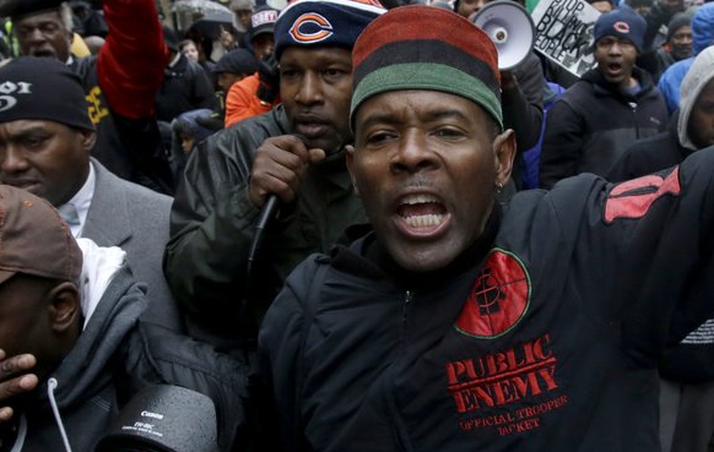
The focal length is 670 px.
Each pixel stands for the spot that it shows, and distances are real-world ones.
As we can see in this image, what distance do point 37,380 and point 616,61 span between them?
393 centimetres

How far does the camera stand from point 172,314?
2160 mm

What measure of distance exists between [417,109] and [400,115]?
0.04 metres

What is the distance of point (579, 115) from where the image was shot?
4.19m

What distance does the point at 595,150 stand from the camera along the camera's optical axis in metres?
4.12

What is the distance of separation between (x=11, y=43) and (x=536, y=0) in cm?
446

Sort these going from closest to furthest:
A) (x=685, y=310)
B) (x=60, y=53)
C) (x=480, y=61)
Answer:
(x=685, y=310), (x=480, y=61), (x=60, y=53)

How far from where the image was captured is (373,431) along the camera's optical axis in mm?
1380

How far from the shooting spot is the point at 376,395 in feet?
4.51

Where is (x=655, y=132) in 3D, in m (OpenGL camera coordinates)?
(1.93, 0.60, -4.23)

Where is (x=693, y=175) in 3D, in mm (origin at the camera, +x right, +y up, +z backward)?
(598, 89, -1165)

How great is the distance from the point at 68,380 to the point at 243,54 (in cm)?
490

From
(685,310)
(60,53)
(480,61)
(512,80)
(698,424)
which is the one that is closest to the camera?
(685,310)

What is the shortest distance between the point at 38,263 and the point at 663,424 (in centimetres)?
255

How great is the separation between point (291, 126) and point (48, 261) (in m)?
0.90

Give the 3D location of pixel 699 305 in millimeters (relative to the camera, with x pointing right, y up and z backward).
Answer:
(627, -146, -1204)

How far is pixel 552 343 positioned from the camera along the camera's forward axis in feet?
4.38

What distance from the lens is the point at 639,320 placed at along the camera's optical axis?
4.14ft

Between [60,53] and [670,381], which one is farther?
[60,53]

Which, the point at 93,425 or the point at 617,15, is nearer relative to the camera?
the point at 93,425

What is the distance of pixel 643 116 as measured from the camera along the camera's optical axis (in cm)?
423

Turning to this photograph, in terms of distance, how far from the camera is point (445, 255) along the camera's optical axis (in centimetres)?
138
